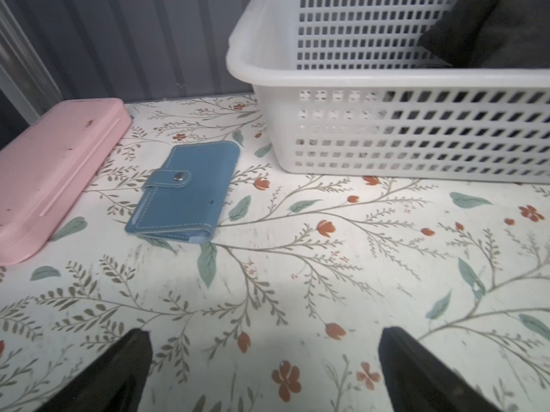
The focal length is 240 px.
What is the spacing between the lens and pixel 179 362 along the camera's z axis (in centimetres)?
14.1

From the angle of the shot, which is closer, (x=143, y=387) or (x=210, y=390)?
(x=143, y=387)

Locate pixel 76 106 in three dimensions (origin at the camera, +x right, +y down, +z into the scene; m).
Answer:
(-0.238, -0.111, 0.274)

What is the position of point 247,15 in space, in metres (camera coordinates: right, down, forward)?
(-0.026, -0.162, 0.215)

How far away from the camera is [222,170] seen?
0.216 m

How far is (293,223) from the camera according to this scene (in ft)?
0.674

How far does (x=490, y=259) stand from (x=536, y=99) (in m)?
0.104

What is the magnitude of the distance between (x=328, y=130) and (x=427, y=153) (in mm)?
87

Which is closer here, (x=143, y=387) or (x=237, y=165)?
(x=143, y=387)

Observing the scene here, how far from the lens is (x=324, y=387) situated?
0.136m

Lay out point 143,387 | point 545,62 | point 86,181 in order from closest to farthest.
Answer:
1. point 143,387
2. point 545,62
3. point 86,181

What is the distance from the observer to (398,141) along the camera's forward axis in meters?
0.197

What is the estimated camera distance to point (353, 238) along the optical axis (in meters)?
0.197

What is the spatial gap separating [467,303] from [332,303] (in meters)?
0.087

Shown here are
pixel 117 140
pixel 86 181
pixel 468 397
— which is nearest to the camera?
pixel 468 397

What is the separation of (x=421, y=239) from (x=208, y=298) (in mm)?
166

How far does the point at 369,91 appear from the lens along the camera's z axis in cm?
16.3

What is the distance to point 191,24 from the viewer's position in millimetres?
328

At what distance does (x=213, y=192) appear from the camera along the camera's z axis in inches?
7.81

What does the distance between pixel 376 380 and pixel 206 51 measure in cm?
40.7

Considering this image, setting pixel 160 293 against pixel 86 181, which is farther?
pixel 86 181

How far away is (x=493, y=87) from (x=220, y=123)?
25.5cm

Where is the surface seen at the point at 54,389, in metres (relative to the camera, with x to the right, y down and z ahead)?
(-0.126, 0.098, 0.132)
